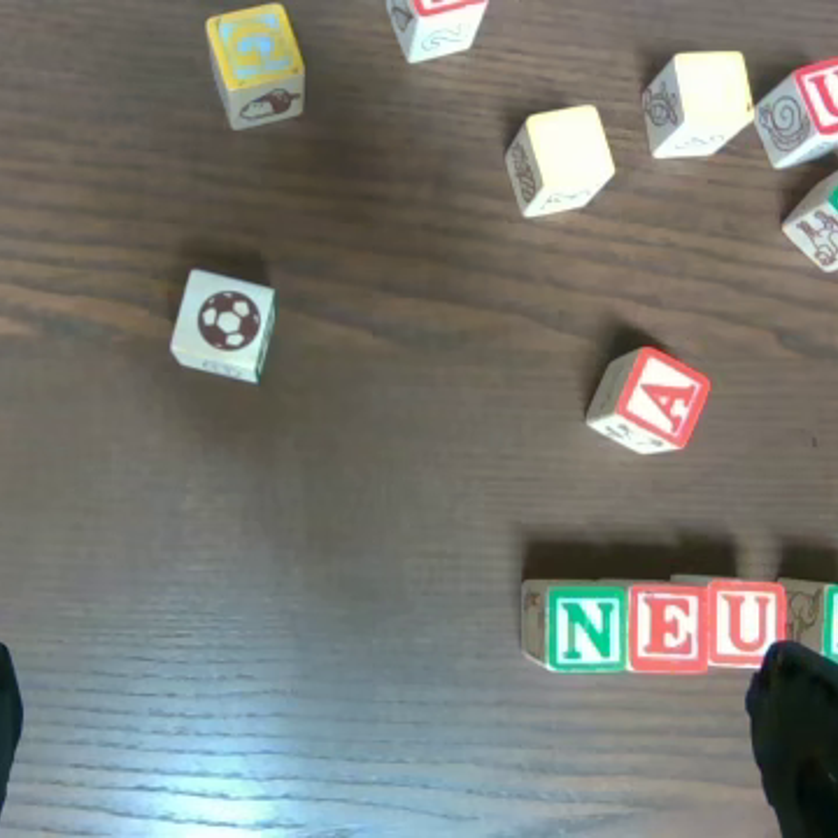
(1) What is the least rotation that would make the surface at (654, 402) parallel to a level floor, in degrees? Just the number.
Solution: 2
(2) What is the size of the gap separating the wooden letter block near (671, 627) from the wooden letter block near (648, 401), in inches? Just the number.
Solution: 1.9
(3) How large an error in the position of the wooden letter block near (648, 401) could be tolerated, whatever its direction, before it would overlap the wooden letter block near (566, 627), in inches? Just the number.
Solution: 2.0
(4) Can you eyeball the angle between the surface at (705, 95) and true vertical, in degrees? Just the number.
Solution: 85
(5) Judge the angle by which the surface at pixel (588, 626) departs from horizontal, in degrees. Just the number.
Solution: 1
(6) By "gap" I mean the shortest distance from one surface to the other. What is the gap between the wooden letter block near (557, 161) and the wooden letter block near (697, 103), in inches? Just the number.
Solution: 1.4
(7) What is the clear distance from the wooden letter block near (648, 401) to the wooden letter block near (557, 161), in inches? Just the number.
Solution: 2.5
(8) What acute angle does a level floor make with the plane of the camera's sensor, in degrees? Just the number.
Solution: 12
